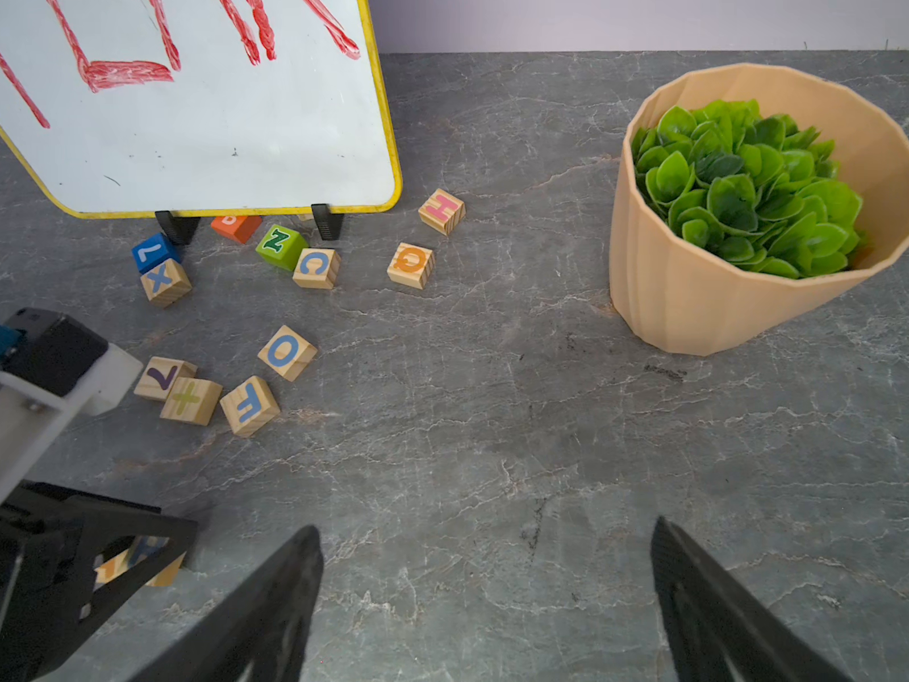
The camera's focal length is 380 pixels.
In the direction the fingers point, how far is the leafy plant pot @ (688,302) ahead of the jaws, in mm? About 126 mm.
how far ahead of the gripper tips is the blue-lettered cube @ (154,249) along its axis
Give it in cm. About 27.6 cm.
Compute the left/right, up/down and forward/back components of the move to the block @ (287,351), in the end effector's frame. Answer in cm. 15.3 cm left / 5.5 cm down / 19.2 cm forward.
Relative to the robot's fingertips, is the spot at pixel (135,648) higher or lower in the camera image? Lower.
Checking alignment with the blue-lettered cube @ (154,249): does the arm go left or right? Left.
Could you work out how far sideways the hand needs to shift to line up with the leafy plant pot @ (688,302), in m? 0.107 m right.
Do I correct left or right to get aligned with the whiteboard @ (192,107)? Left.
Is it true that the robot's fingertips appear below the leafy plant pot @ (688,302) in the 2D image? Yes.
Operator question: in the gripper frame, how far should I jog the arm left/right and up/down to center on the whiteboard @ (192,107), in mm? 228 mm left / 101 mm up.
